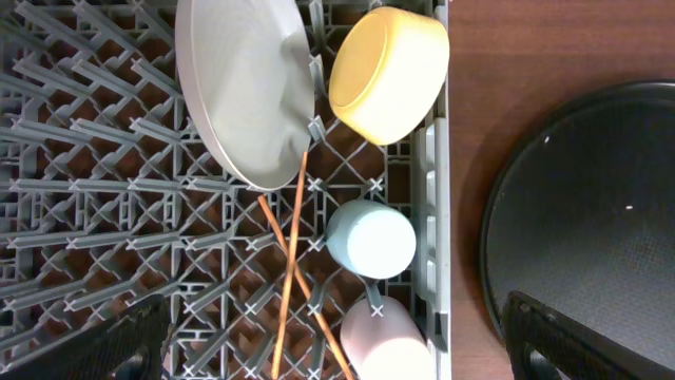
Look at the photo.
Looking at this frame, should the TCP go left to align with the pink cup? no
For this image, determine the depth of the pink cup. around 270 millimeters
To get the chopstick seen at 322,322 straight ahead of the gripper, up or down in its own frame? down
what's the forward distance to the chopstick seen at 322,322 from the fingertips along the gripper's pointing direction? around 174 millimeters
